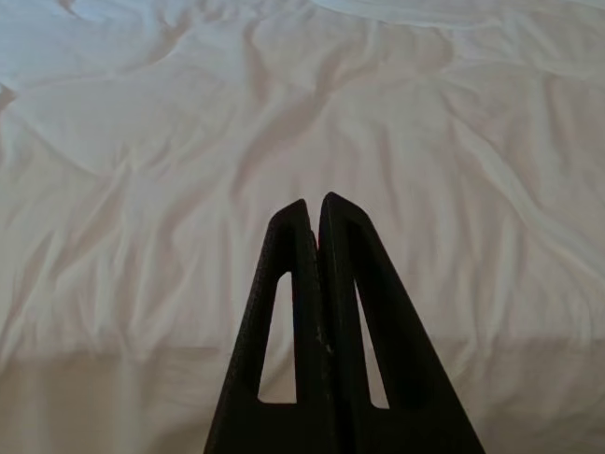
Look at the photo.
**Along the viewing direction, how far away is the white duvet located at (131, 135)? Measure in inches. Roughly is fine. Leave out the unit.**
20

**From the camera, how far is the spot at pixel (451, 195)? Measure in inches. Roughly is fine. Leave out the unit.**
18

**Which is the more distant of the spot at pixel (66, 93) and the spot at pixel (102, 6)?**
spot at pixel (102, 6)

